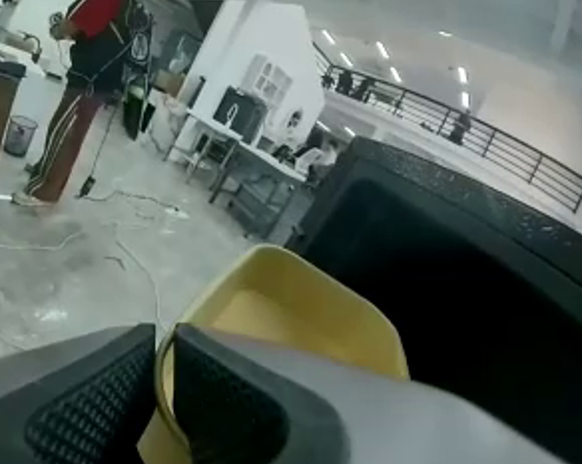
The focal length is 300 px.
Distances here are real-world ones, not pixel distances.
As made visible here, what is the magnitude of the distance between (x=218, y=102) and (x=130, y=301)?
136.12 inches

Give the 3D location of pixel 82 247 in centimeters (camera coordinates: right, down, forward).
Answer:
(-110.8, 12.4, 138.5)

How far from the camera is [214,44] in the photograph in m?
4.127

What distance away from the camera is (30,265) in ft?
3.403

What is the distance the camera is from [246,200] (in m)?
3.392

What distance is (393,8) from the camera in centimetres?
267.3

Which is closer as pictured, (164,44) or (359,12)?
(359,12)

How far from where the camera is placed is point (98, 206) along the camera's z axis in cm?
182.0

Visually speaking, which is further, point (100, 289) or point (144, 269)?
point (144, 269)

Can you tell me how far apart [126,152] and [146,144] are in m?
0.780

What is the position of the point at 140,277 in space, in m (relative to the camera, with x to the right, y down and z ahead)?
(-0.808, 0.280, 1.539)

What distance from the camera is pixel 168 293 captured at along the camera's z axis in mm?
1597

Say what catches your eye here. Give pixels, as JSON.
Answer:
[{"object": "fridge", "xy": [487, 321]}]

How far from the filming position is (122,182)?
93.76 inches

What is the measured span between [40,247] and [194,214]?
5.544ft

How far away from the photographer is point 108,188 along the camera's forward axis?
212.0 cm

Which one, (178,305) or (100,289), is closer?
(100,289)

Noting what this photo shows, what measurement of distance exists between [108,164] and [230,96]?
2072 mm
